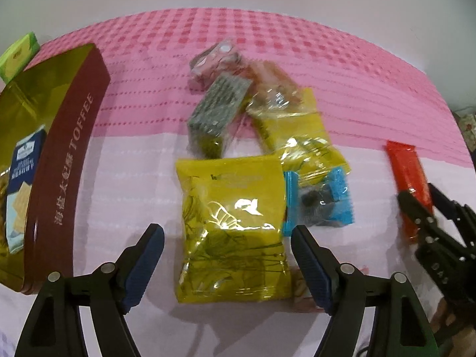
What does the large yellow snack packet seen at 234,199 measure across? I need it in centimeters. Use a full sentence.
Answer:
The real width of the large yellow snack packet seen at 234,199 is roughly 5.4 cm.
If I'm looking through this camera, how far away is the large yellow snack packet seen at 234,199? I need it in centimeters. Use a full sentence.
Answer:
Seen from the camera, the large yellow snack packet seen at 234,199 lies at a depth of 11.5 cm.
